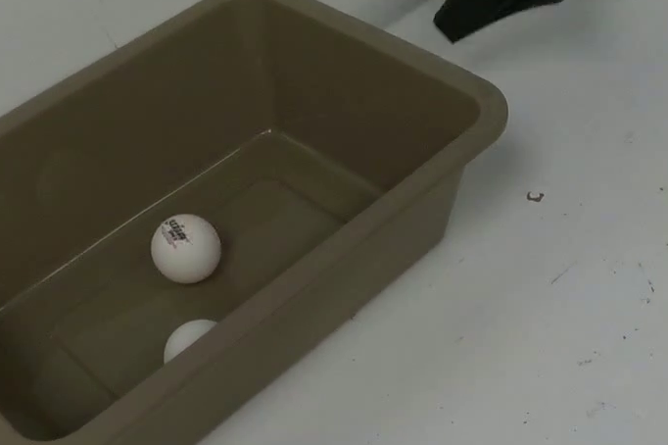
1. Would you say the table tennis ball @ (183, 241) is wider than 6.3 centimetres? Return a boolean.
false
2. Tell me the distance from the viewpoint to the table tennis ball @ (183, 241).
51.3 centimetres
